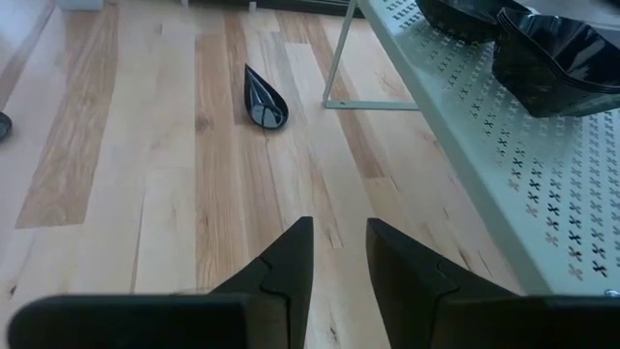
Which of these is closer to the viewer: the point at column 15, row 80 or the mint-green rack near column 504, row 159?
It's the mint-green rack near column 504, row 159.
How far from the camera would you say the point at column 327, row 244 is?
Maybe 29.4 cm.
Determine whether the point at column 374, row 70 or the point at column 206, row 129 is closer to the camera.
The point at column 206, row 129 sits closer.
How far away from the viewer does the point at column 35, row 204 sit?
25.9 cm, roughly.
How far is the point at column 387, row 288 from the mint-green rack near column 504, row 159?
Best guess: 13.7 cm.
Which one is more in the foreground, the point at column 61, row 230 or the point at column 387, row 288?
The point at column 387, row 288, by the look of it.
how far is the point at column 327, row 244 from the point at column 35, row 204 in real life
Roughly 25.0 cm in a straight line.
